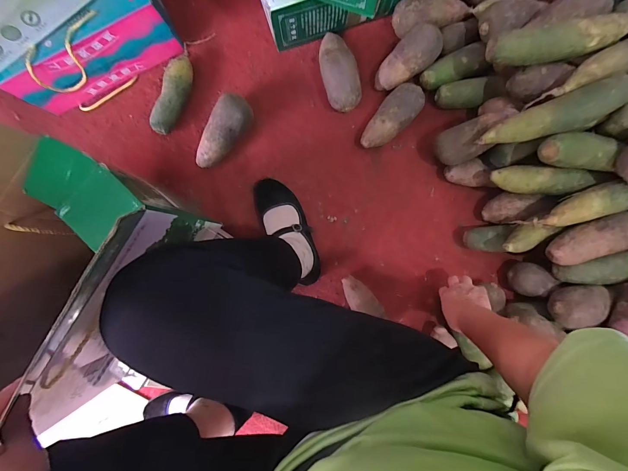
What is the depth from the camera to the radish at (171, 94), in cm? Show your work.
Edges: (185, 53), (159, 134)
True size parallel to the image plane ≈ 18.5 cm
Size in the image = sqrt((185 - 159)^2 + (134 - 53)^2) = 85 px
Focal length ≈ 310 px
Depth = focal length * true size / size in the image = 310 * 18.5 / 85 = 67.5 cm
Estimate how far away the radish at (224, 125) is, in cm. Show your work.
Edges: (240, 95), (206, 168)
True size parallel to the image plane ≈ 17.2 cm
Size in the image = sqrt((240 - 206)^2 + (168 - 95)^2) = 81 px
Depth = focal length * true size / size in the image = 310 * 17.2 / 81 = 65.8 cm
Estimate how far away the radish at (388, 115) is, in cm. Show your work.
Edges: (419, 86), (363, 147)
True size parallel to the image plane ≈ 17.5 cm
Size in the image = sqrt((419 - 363)^2 + (147 - 86)^2) = 83 px
Depth = focal length * true size / size in the image = 310 * 17.5 / 83 = 65.4 cm
